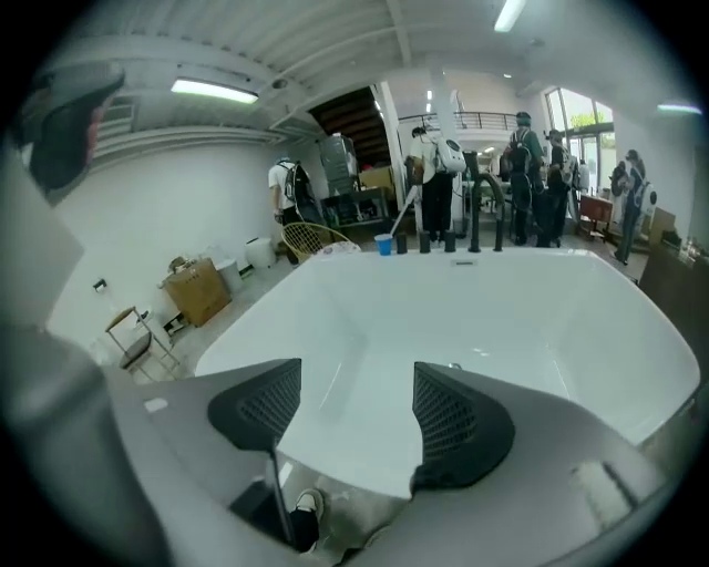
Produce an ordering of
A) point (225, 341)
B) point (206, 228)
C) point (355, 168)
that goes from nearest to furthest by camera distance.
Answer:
point (225, 341) < point (206, 228) < point (355, 168)

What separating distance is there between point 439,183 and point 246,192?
3.27m

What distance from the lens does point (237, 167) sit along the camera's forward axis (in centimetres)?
235.5

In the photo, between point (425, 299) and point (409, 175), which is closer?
point (425, 299)

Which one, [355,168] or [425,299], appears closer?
[425,299]

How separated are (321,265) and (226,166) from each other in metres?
3.20

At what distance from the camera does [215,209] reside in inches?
83.35

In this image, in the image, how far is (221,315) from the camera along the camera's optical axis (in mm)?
1626

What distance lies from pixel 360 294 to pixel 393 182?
99.13 inches

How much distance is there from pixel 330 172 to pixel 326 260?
271.9 cm

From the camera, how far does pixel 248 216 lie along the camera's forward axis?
272.4 centimetres

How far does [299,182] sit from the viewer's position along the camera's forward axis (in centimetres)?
181.4

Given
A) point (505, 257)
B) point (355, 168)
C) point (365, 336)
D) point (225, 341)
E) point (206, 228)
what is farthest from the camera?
point (355, 168)

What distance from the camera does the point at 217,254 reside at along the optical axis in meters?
2.14

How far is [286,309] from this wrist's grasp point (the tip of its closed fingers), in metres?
0.59

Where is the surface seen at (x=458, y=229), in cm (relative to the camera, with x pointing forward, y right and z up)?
(215.6, 146.1, 73.7)

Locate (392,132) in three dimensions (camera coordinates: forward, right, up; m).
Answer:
(2.191, 0.581, 2.458)

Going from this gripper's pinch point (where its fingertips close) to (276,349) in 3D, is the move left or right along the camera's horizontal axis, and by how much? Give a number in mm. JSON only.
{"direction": "left", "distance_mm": 279}

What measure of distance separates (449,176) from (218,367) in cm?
246.4

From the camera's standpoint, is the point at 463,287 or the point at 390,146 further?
the point at 390,146

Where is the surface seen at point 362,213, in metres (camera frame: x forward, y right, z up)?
(2.765, 0.090, 1.167)

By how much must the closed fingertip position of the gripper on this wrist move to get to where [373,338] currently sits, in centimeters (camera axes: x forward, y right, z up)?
(66.5, 8.5, -22.5)

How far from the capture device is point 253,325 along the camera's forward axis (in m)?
0.50

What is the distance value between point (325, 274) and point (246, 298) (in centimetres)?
168.6

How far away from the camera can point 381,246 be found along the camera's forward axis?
66.6 centimetres

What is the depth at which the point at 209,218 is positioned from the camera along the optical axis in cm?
205.3

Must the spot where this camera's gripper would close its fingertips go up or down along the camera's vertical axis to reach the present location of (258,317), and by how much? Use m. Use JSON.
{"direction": "down", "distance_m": 0.077}
